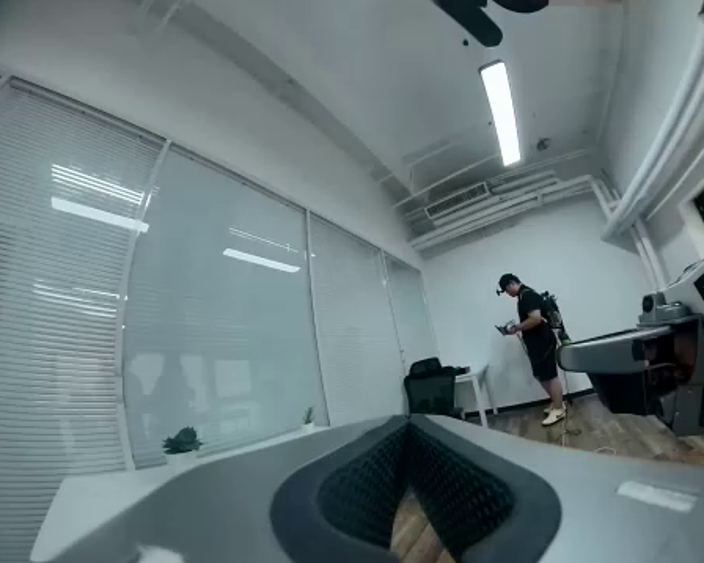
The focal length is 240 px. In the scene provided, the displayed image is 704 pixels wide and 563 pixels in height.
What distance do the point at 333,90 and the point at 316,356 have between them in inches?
88.20

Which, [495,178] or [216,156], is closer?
[216,156]

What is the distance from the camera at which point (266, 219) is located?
1.56 metres

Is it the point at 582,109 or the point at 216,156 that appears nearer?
the point at 216,156

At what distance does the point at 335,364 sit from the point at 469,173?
3022mm

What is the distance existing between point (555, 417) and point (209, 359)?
9.769ft

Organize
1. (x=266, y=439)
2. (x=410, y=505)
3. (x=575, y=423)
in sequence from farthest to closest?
(x=575, y=423)
(x=410, y=505)
(x=266, y=439)

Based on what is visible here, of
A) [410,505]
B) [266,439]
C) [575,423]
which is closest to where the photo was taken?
[266,439]

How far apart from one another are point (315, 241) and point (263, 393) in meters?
1.15

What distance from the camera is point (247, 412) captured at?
41.21 inches

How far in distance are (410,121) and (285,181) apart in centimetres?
150.2

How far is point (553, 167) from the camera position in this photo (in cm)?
234.7

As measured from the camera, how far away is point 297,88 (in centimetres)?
198.8

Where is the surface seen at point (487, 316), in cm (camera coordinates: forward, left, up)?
(284.4, -183.2, -47.5)

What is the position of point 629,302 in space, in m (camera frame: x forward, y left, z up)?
(1.695, -3.399, -0.202)

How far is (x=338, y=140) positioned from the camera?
259.9cm

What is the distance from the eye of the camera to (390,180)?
3.19 meters

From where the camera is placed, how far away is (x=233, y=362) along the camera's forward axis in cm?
109.9

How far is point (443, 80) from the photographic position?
178.0 centimetres

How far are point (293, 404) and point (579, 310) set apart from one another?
3322 millimetres

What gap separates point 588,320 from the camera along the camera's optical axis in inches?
79.47

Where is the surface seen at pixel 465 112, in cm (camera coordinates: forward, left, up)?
(207.0, -111.4, 185.9)

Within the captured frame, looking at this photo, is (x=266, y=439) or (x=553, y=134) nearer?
(x=266, y=439)
